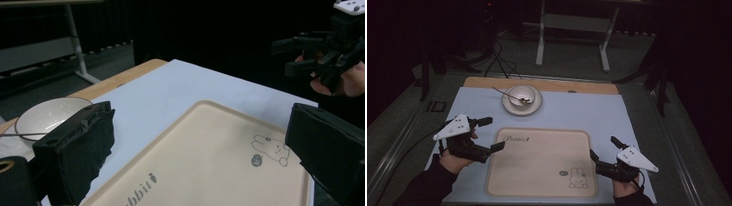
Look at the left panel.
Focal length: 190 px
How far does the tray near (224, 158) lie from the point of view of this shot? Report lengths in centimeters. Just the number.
34.7
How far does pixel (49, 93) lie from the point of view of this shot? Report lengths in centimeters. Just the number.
157.9
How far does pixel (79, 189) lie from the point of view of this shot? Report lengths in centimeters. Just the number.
6.7
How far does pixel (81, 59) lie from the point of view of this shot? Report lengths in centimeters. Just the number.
172.0
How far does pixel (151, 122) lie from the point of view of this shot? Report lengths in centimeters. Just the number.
42.1
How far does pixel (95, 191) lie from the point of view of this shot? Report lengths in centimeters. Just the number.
26.8
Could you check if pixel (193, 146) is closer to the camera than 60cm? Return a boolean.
true
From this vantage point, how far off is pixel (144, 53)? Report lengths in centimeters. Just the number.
166.5
